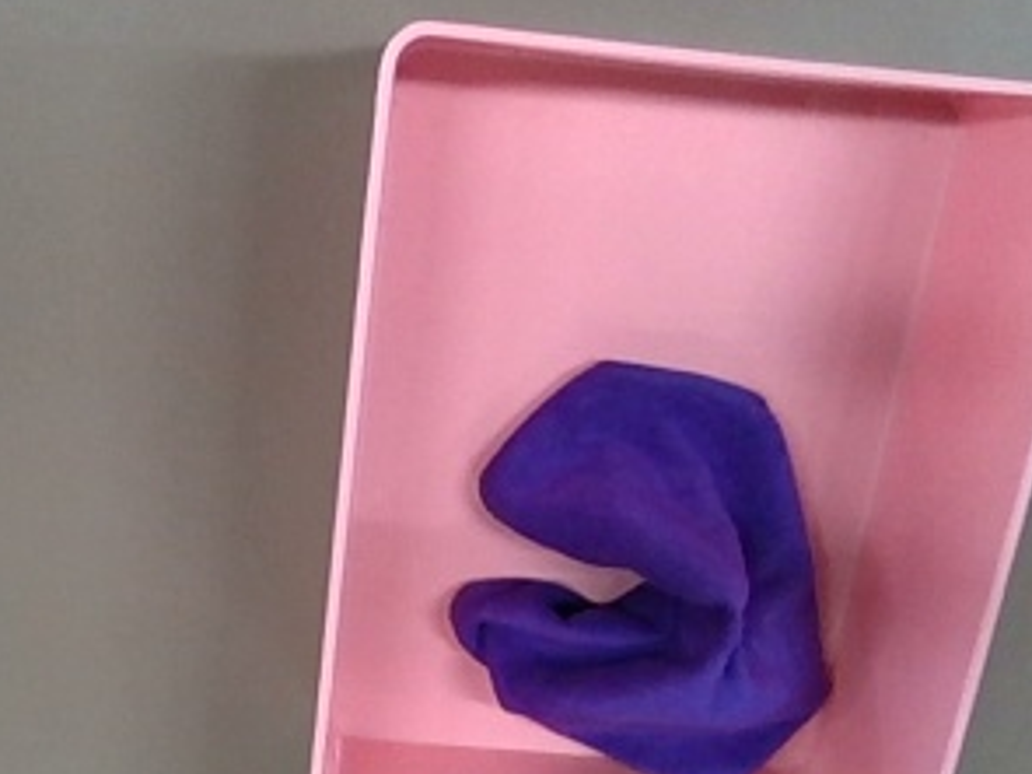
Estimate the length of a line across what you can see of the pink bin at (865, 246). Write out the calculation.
Physical size ≈ 25.4 cm
Opposite edges: (346, 453), (1018, 519)
Size in the image = √((1018 − 346)² + (519 − 453)²) = 675 px
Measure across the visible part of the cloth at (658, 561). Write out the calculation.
Physical size ≈ 16.8 cm
Opposite edges: (615, 759), (700, 377)
Size in the image = √((700 − 615)² + (759 − 377)²) = 391 px
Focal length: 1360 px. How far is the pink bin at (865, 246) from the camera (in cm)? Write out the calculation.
Distance from the camera = focal length × physical size / size in the image = 1360 × 25.4 / 675 = 51.2 cm
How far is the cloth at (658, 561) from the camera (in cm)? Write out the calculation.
Distance from the camera = focal length × physical size / size in the image = 1360 × 16.8 / 391 = 58.4 cm
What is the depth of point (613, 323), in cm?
54.7
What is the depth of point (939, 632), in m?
0.516
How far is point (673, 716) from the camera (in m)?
0.537
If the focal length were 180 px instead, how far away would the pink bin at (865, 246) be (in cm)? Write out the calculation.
Distance from the camera = focal length × physical size / size in the image = 180 × 25.4 / 675 = 6.8 cm
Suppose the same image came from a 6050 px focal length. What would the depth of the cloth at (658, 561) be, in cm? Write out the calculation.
Distance from the camera = focal length × physical size / size in the image = 6050 × 16.8 / 391 = 259.9 cm
